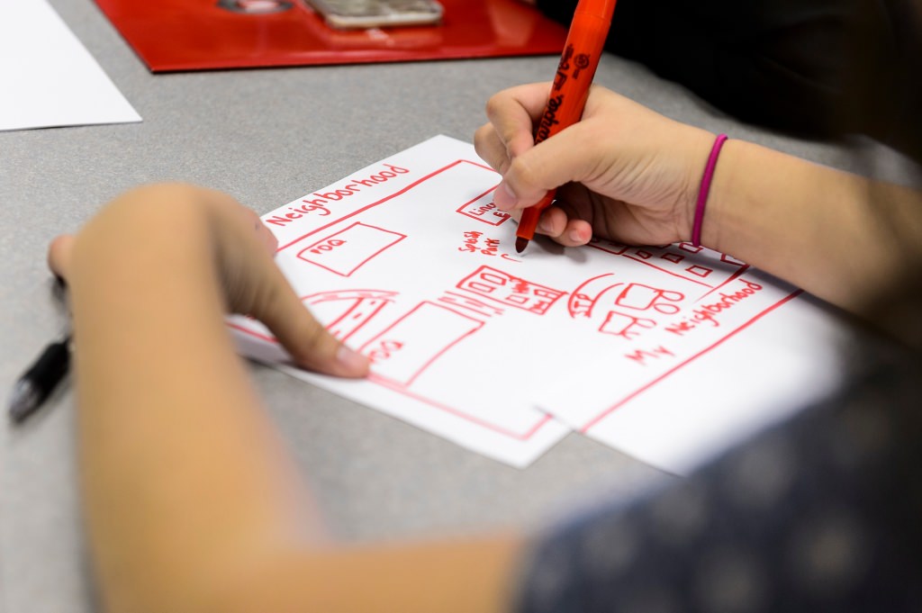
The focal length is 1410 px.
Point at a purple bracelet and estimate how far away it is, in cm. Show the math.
Pixel: (705, 189)
Edges: (691, 243), (720, 135)
Apparent span = √((720 − 691)² + (243 − 135)²) = 112 px
Actual span ≈ 5.2 cm
Depth = focal length × actual span ÷ apparent span = 1410 × 5.2 ÷ 112 = 65.5 cm
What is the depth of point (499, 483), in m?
0.50
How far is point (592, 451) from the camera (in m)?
0.51
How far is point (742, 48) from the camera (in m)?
0.80
